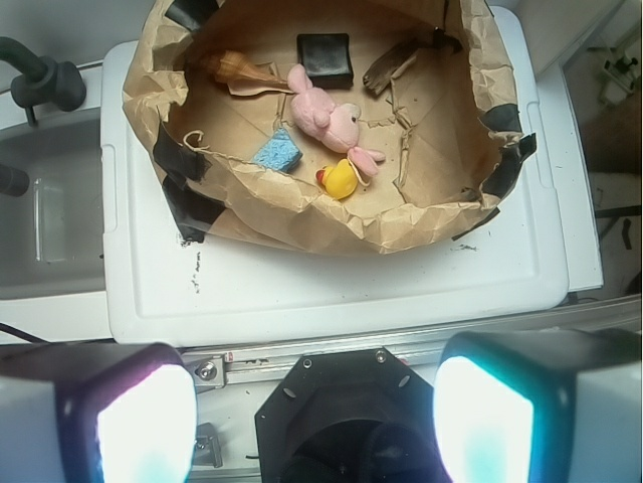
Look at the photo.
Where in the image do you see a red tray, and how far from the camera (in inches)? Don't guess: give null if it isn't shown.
null
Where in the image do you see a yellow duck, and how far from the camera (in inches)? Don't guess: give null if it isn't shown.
(x=340, y=181), 11.1 inches
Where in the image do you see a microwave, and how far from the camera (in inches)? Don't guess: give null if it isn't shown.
null
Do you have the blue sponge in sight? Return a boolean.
true
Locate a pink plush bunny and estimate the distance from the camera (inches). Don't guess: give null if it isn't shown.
(x=324, y=117), 10.5 inches
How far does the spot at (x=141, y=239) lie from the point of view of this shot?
11.6 inches.
